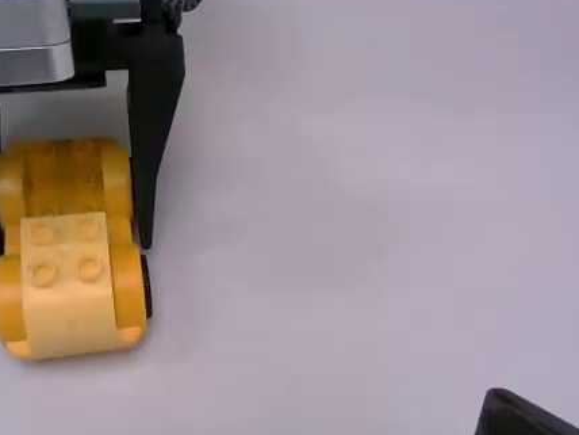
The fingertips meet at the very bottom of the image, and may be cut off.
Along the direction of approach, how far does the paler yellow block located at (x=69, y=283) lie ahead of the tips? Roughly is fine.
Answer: About 4 inches
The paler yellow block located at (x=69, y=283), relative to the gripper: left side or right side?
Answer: Left
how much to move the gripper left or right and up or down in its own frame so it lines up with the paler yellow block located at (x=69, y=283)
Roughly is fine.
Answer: 2 inches to the left, 1 inch down
